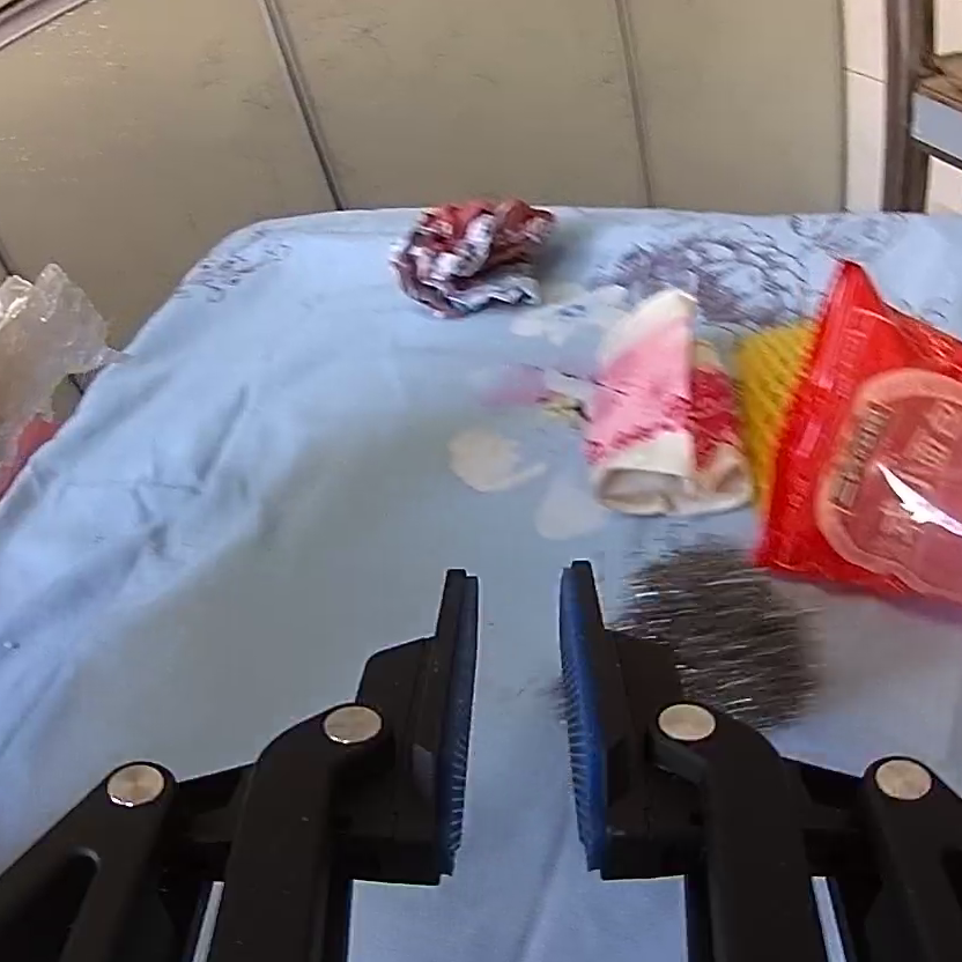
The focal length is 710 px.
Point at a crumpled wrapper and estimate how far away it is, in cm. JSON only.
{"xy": [473, 250], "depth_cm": 31.1}
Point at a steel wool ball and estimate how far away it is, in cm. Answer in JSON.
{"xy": [716, 643], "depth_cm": 19.0}
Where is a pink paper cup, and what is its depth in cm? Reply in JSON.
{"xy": [652, 417], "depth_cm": 21.9}
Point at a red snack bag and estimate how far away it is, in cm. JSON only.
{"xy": [918, 487], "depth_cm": 15.9}
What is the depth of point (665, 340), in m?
0.238
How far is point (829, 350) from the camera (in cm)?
19.4
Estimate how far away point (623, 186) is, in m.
0.923
